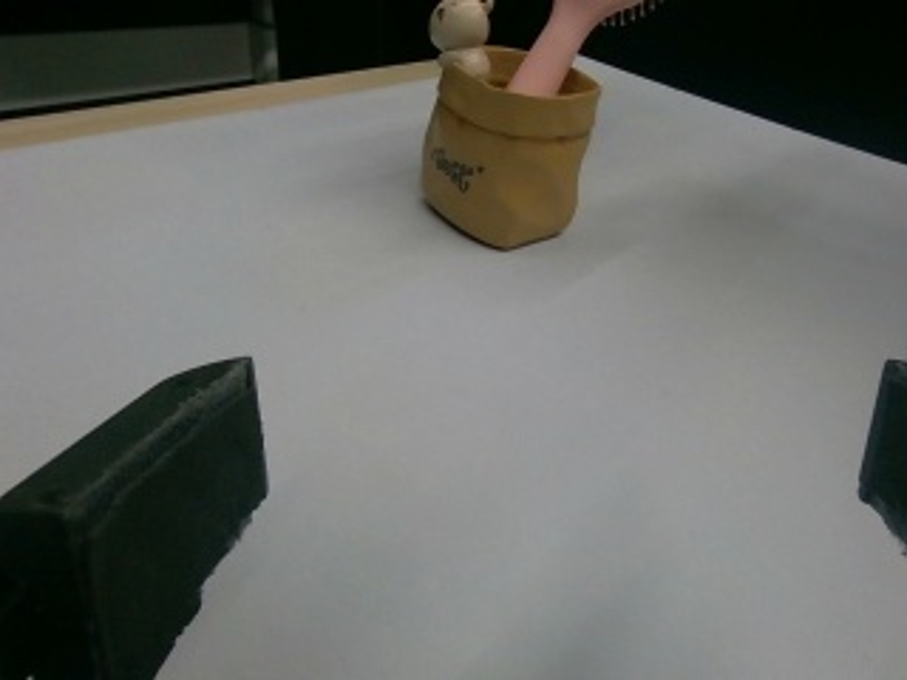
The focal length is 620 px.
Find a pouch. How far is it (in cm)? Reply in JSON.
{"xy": [505, 140], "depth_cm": 27.4}
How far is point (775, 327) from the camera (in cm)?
29.7
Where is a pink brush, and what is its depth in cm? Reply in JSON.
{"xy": [534, 80], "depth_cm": 28.2}
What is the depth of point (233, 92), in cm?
48.6
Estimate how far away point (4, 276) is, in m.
0.233
